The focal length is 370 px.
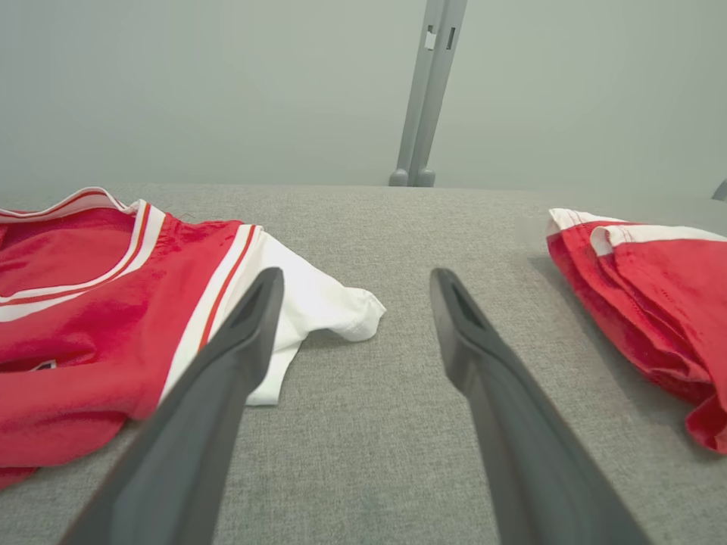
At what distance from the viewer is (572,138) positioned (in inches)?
29.35

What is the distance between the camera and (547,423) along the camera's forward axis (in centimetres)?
6.7

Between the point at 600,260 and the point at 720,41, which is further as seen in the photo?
the point at 720,41

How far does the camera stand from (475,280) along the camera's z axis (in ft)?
0.891

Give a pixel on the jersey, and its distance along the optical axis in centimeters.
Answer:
[50,302], 18.9 centimeters

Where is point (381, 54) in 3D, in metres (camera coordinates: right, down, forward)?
(0.029, -0.340, 0.558)

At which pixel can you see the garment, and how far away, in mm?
(678, 302), 206 mm

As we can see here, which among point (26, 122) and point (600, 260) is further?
point (26, 122)

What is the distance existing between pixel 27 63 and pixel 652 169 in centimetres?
119.5

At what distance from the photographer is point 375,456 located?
0.170 metres

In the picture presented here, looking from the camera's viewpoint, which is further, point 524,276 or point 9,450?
point 524,276

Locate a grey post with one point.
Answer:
[425,91]

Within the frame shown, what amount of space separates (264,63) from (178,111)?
0.501 ft

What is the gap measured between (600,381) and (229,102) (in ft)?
1.915

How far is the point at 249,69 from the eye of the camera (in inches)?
20.82

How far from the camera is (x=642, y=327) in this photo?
20.5 cm

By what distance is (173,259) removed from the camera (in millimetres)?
220

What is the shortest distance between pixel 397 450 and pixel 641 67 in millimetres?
849

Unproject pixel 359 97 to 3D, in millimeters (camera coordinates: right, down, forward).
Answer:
(-6, -290, 595)

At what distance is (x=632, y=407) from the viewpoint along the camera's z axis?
20.8 centimetres
